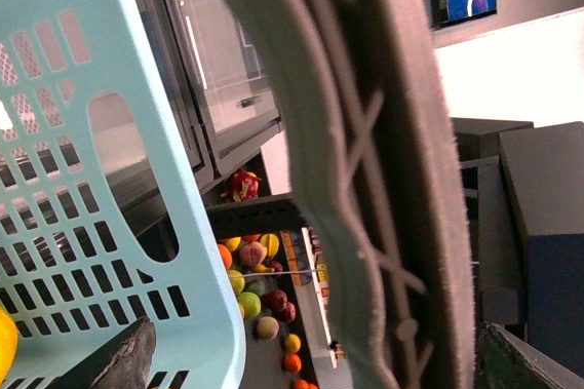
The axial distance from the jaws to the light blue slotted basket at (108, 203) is 6.3 inches.
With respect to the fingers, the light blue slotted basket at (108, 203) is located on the left.
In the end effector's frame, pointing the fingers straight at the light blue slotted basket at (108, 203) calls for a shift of 4.6 inches to the left and 1.4 inches down.
